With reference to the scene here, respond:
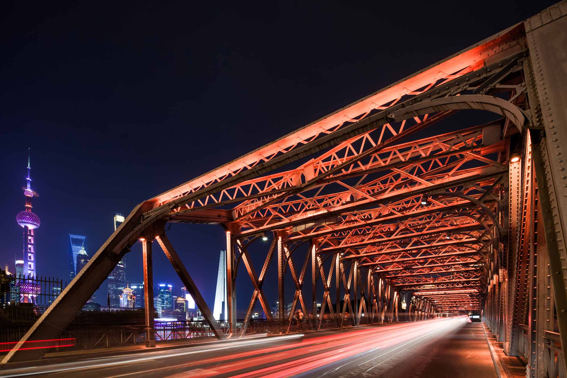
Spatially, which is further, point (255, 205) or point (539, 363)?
point (255, 205)

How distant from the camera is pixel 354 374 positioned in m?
10.8

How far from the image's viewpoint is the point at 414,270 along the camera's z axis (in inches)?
2351

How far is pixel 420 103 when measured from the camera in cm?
1004

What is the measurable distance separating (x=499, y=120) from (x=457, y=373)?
8666 millimetres

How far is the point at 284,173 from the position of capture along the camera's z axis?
69.2 feet

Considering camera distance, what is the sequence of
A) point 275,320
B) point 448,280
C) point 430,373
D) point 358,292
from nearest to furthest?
1. point 430,373
2. point 275,320
3. point 358,292
4. point 448,280

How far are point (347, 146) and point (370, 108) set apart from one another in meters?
3.90

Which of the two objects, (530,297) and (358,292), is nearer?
(530,297)

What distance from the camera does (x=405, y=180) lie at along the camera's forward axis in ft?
68.8

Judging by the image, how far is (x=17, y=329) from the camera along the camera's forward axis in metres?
19.2

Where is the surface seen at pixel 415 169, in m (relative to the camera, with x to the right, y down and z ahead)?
(7.70, -1.13, 23.89)

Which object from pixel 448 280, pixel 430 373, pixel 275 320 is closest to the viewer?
pixel 430 373

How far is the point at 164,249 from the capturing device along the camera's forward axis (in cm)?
2472

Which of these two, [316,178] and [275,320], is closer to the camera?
[316,178]

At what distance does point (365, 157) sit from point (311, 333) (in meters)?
21.6

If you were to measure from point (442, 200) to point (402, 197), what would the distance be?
4954 mm

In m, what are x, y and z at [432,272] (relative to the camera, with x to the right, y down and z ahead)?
(19.96, 11.11, 54.59)

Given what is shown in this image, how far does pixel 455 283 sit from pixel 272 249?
5068 centimetres

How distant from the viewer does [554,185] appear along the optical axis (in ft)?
17.6

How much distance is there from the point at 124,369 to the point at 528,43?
1356 cm

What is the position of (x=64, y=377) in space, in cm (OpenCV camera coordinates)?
(-610, 524, 1135)

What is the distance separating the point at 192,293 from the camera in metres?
25.0
